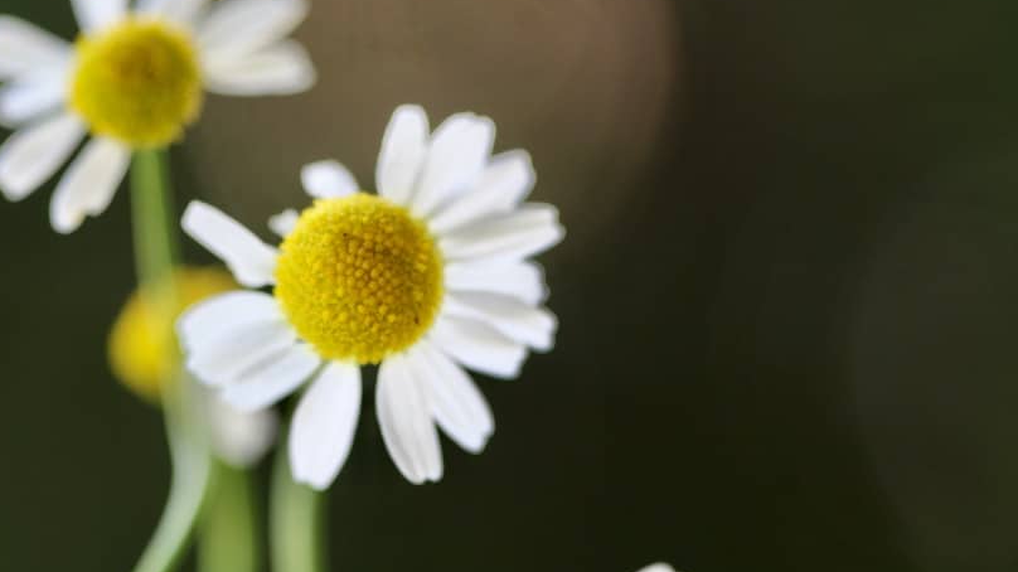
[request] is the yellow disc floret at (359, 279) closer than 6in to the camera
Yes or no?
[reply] Yes
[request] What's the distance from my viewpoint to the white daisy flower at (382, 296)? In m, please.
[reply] 0.087
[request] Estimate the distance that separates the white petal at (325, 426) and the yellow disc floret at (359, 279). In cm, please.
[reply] 0.7
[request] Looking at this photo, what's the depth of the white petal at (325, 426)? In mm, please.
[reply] 86
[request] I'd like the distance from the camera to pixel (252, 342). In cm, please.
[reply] 8.7
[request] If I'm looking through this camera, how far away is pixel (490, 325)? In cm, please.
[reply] 8.6
